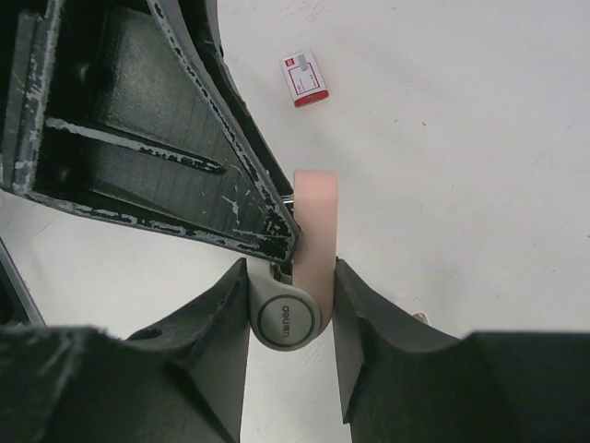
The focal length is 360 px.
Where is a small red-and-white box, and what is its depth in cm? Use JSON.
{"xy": [304, 78], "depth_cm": 39.9}
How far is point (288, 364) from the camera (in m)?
0.29
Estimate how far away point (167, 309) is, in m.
0.34
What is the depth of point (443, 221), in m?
0.32
